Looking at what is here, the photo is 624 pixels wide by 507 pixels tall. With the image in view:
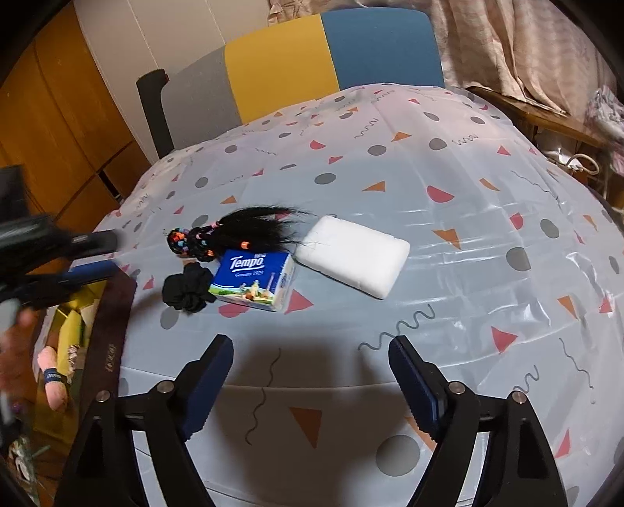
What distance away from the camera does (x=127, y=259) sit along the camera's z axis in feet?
1.15

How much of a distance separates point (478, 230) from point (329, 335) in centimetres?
18.8

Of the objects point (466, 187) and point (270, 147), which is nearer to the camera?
point (466, 187)

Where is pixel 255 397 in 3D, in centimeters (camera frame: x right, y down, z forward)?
(-4.4, 10.0, 17.1)

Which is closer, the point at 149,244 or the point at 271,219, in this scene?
the point at 271,219

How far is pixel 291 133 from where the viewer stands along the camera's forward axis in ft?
1.69

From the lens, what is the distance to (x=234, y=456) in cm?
14.1

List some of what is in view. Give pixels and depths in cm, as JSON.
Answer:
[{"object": "patterned tablecloth", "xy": [468, 234], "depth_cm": 20.6}, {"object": "white foam block", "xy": [351, 256], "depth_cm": 20.9}, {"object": "black scrunchie", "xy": [187, 291], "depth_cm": 20.8}, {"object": "blue Tempo tissue pack", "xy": [254, 281], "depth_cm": 21.1}]

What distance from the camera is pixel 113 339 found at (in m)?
0.21

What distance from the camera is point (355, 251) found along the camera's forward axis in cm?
21.0

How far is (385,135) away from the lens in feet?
1.12

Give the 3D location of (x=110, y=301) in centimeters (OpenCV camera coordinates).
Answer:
(-26.0, 3.8, 22.9)

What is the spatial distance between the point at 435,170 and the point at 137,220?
1.994 ft

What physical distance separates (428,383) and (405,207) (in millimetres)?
220

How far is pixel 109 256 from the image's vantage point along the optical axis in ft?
1.27

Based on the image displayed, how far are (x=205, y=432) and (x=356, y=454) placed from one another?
12.4cm

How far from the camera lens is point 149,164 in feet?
3.98

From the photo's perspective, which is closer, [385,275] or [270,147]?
[385,275]
